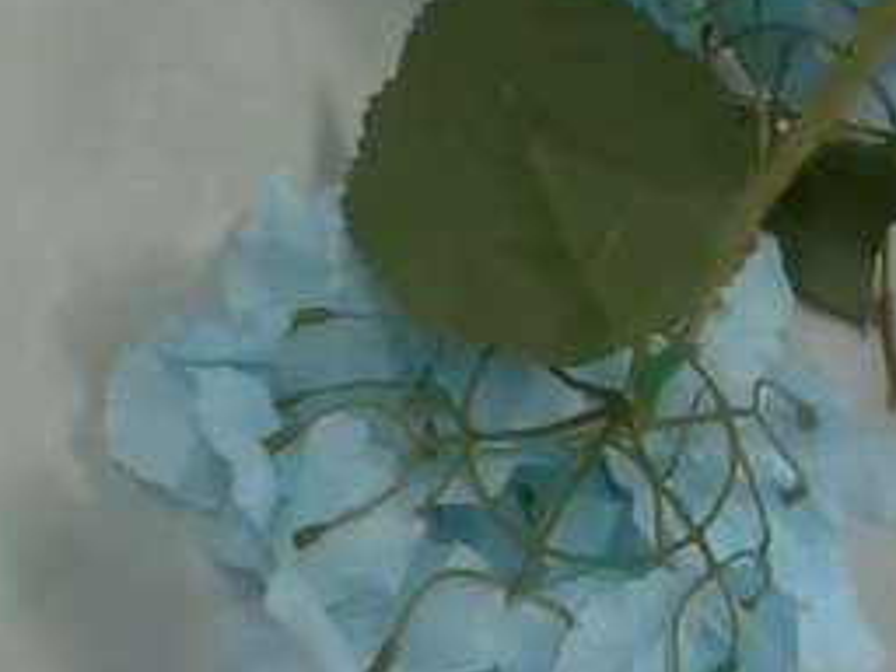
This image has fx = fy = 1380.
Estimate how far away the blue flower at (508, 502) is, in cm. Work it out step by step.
Physical span ~ 17.2 cm
Endpoints: (118, 372), (862, 620)
Span in pixels = sqrt((862 - 118)**2 + (620 - 372)**2) = 784 px
Depth = focal length * physical span / span in pixels = 1380 * 17.2 / 784 = 30.3 cm
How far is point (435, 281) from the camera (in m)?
0.250
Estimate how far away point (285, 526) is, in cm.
27.7
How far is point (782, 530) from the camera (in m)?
0.296
